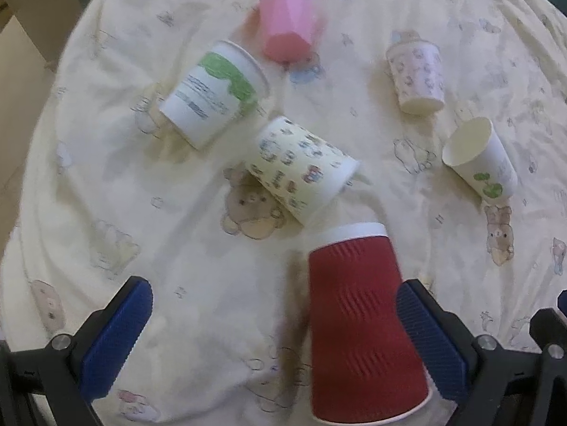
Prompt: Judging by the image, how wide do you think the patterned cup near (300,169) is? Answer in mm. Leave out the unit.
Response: 72

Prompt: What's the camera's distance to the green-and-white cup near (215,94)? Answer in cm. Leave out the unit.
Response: 22.0

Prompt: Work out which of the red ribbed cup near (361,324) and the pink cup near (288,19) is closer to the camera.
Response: red ribbed cup

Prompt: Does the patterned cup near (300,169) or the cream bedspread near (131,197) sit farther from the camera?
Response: cream bedspread

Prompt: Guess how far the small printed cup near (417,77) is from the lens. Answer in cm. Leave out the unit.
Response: 26.0

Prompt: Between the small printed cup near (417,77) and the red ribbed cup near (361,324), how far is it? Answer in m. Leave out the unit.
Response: 0.248

